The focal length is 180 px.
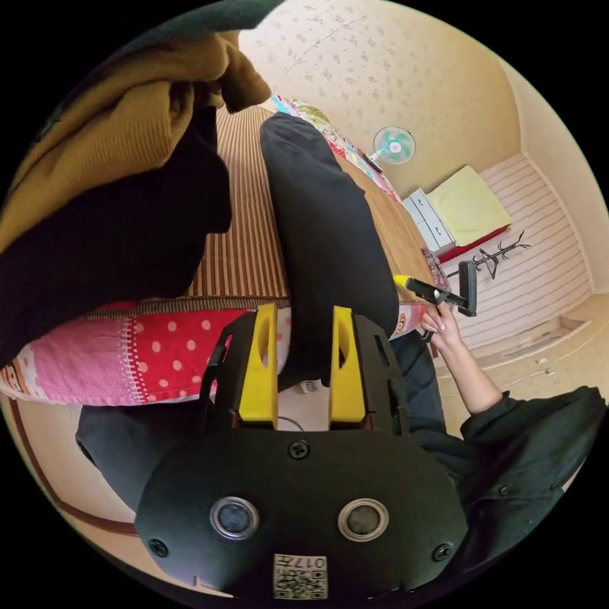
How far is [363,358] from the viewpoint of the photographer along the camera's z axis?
0.082 metres

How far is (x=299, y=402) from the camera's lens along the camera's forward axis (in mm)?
829

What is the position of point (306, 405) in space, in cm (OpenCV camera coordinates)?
(-0.7, 48.2, 84.6)

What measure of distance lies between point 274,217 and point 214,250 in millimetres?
110

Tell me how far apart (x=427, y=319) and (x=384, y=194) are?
0.957 metres

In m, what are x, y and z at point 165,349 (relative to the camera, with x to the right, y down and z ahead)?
(-0.115, 0.031, 0.116)

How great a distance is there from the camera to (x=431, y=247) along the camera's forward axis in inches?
70.84

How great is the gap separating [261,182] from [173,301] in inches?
9.09

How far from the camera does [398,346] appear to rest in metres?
0.487

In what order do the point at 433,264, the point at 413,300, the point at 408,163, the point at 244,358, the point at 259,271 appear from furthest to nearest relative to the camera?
the point at 408,163 > the point at 433,264 > the point at 413,300 > the point at 259,271 > the point at 244,358

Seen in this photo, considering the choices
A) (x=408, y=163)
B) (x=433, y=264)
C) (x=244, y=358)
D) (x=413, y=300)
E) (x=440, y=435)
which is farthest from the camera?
(x=408, y=163)

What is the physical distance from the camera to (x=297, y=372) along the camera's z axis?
205 millimetres

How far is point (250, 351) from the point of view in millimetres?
84

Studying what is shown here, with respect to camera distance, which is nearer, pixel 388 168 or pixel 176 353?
pixel 176 353

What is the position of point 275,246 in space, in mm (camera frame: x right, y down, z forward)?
(-40, -81, 212)

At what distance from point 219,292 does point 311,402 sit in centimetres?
87.7

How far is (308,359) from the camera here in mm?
204

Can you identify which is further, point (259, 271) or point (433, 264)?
point (433, 264)

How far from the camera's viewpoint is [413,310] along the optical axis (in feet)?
1.529

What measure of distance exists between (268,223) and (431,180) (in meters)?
2.705

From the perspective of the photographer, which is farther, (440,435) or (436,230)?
(436,230)

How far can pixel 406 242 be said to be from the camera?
0.745m

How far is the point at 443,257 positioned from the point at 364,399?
275.6 centimetres
